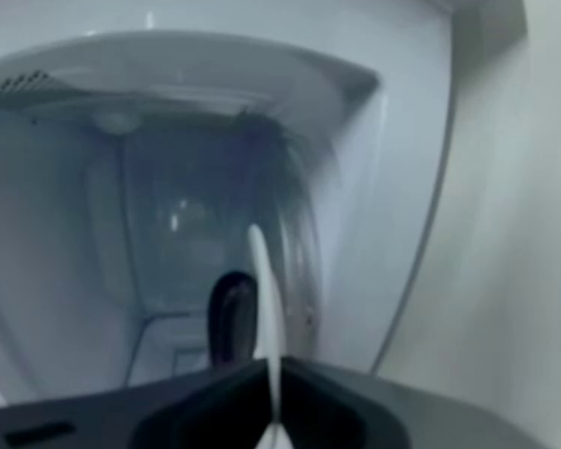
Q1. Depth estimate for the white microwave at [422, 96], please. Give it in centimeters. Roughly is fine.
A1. about 7 cm

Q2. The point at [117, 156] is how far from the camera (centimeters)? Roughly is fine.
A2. about 23 cm

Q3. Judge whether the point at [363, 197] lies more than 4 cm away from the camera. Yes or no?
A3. yes

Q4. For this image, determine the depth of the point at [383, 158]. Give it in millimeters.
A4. about 70 mm

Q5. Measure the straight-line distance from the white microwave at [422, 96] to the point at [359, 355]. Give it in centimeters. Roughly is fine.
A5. about 11 cm

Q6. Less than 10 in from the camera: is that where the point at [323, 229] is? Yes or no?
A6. yes

